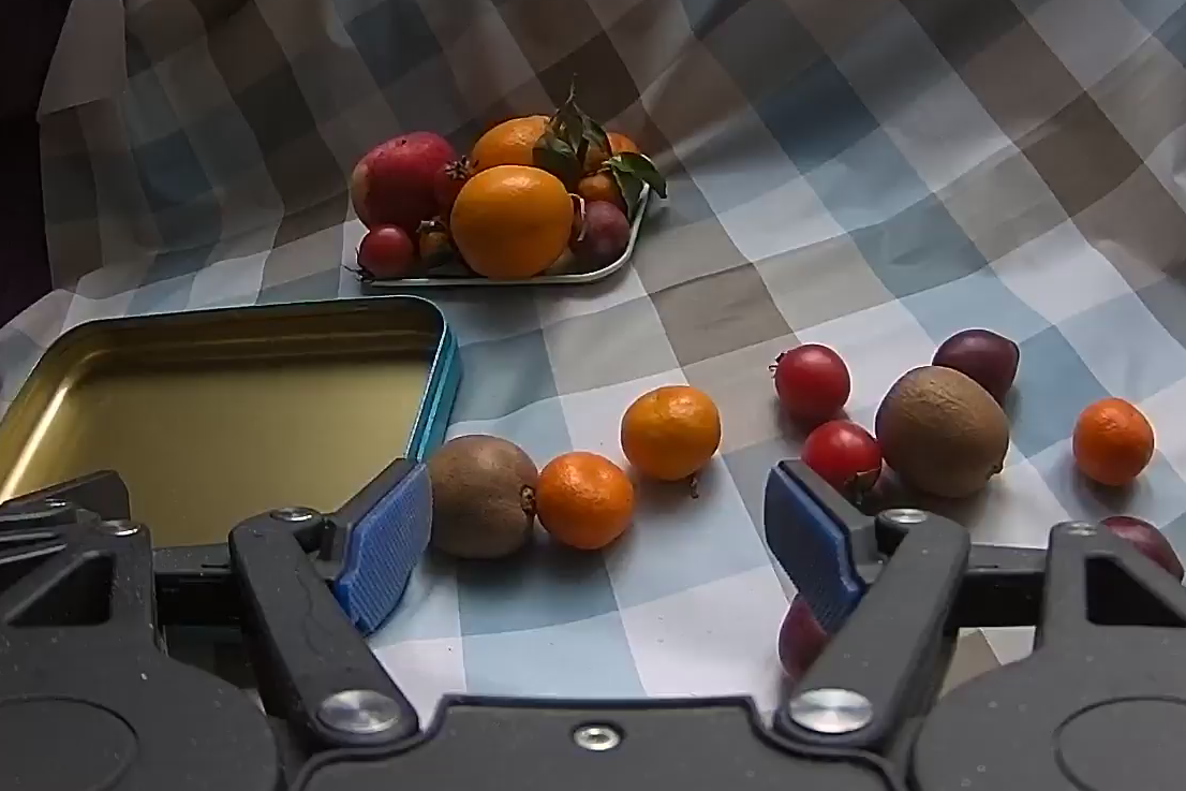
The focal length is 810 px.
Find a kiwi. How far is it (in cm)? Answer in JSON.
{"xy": [482, 494], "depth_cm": 29.4}
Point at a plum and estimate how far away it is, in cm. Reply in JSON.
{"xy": [978, 363], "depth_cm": 31.6}
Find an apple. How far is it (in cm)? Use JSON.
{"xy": [404, 177], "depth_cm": 46.5}
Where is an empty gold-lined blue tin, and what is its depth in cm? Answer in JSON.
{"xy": [442, 341], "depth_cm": 37.8}
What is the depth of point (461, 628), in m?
0.280
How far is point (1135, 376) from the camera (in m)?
0.314
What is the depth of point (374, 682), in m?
0.061
